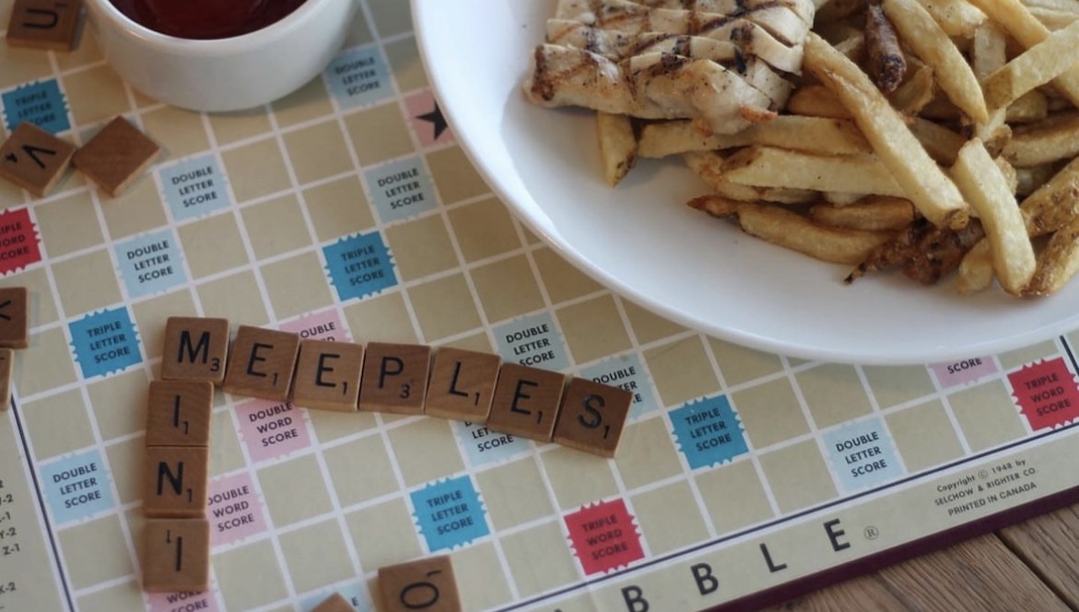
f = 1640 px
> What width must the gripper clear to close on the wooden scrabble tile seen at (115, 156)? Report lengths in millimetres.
19
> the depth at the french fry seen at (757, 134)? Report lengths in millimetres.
471
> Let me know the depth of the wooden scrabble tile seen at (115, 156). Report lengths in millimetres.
509
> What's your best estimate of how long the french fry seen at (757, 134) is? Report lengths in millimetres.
64
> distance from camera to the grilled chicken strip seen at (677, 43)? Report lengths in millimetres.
476
